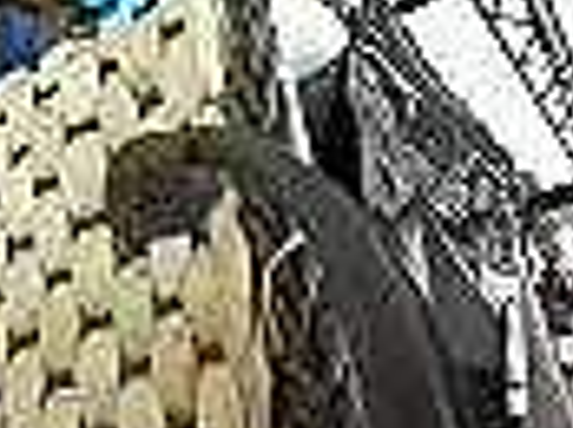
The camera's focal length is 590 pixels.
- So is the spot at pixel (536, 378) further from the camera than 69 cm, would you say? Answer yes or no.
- no
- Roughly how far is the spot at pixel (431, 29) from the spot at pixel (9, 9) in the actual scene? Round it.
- 82 cm
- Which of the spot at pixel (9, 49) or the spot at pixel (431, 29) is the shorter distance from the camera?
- the spot at pixel (9, 49)
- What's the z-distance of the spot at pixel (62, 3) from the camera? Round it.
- 47 cm
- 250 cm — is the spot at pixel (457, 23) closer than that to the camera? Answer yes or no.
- yes
